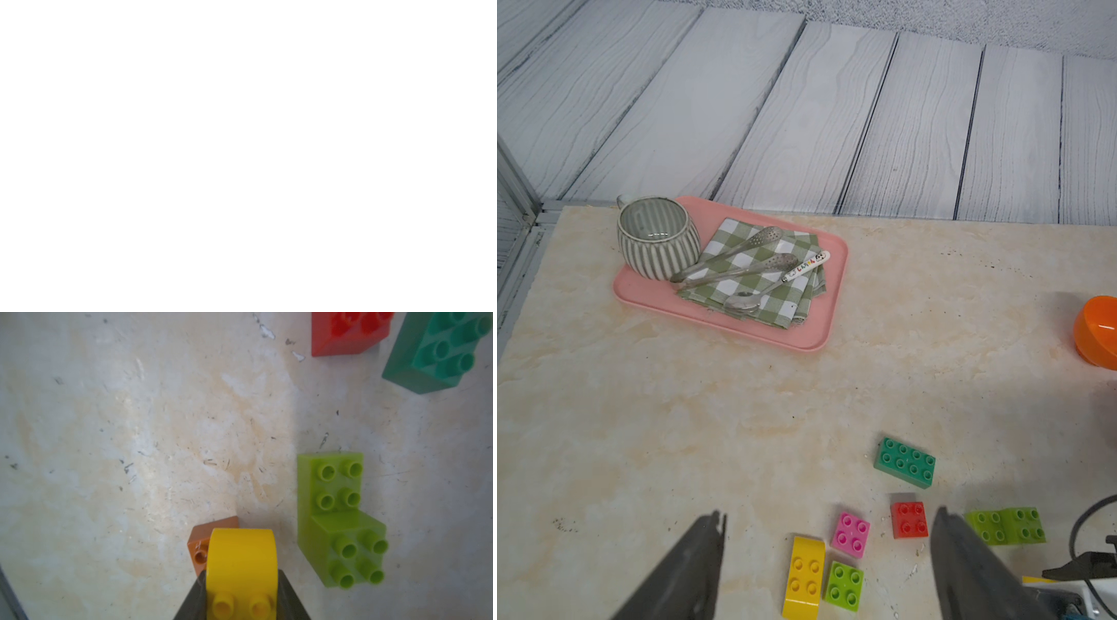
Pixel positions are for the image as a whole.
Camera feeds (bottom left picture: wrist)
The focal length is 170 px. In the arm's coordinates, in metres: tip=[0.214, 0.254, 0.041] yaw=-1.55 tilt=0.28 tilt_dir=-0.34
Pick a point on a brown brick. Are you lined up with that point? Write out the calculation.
Brown brick: pixel (200, 543)
Spot straight below the gripper: (244, 573)
Offset right in the picture ~ -0.025 m
Offset up in the picture ~ 0.013 m
Picture right, in the arm's axes = (cos(yaw), sin(yaw)) = (cos(-1.55), sin(-1.55)) = (0.021, -1.000)
Picture up, in the arm's axes = (-sin(yaw), cos(yaw)) = (1.000, 0.021)
Move = offset right * picture right + offset up * picture up = -0.025 * (0.021, -1.000) + 0.013 * (1.000, 0.021) = (0.012, 0.025) m
Target = tip + move = (0.214, 0.254) + (0.012, 0.025) = (0.226, 0.279) m
Length of the move = sqrt(0.012**2 + 0.025**2) = 0.028 m
Lined up (within 0.02 m)? 0.028 >= 0.02, so no
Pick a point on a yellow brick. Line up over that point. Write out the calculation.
Yellow brick: pixel (242, 557)
Spot straight below the gripper: (244, 573)
Offset right in the picture ~ -0.004 m
Offset up in the picture ~ 0.022 m
Picture right, in the arm's axes = (cos(yaw), sin(yaw)) = (cos(-1.55), sin(-1.55)) = (0.021, -1.000)
Picture up, in the arm's axes = (-sin(yaw), cos(yaw)) = (1.000, 0.021)
Move = offset right * picture right + offset up * picture up = -0.004 * (0.021, -1.000) + 0.022 * (1.000, 0.021) = (0.022, 0.004) m
Target = tip + move = (0.214, 0.254) + (0.022, 0.004) = (0.236, 0.258) m
Length of the move = sqrt(0.022**2 + 0.004**2) = 0.022 m
Lined up to begin with (within 0.02 m)? 0.022 >= 0.02, so no
